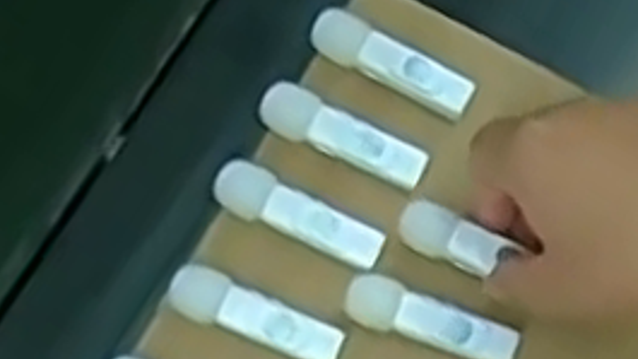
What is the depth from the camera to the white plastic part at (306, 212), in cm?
56.3
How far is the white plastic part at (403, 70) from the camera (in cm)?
58.2
